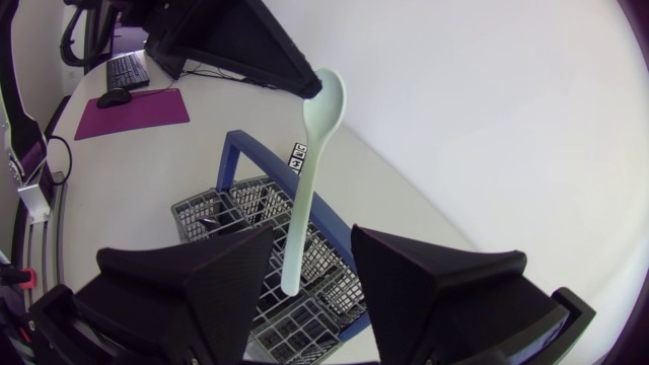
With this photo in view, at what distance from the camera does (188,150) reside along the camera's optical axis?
468mm

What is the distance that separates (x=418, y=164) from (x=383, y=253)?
67.9 centimetres

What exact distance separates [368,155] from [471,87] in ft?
1.302

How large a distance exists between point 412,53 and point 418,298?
2.466 feet

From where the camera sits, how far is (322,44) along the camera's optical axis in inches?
34.61

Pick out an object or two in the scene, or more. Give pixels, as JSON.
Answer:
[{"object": "pale green spoon", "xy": [307, 177]}]

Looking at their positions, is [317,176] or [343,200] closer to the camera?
[343,200]

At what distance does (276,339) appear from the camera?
0.518 ft

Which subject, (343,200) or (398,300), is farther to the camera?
(343,200)

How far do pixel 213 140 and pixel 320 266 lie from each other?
0.431 metres

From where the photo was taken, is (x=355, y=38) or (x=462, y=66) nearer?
(x=462, y=66)

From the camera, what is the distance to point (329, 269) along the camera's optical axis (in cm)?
23.4

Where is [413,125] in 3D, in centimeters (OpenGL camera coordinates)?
(30.9, 14.4, -67.3)

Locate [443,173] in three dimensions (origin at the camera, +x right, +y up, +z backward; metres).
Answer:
(0.388, -0.009, -0.623)

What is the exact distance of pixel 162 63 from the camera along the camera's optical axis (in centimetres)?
75.4

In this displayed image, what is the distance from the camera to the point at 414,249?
0.066 meters

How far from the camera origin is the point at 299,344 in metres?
0.160

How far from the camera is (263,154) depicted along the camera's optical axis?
0.192 meters
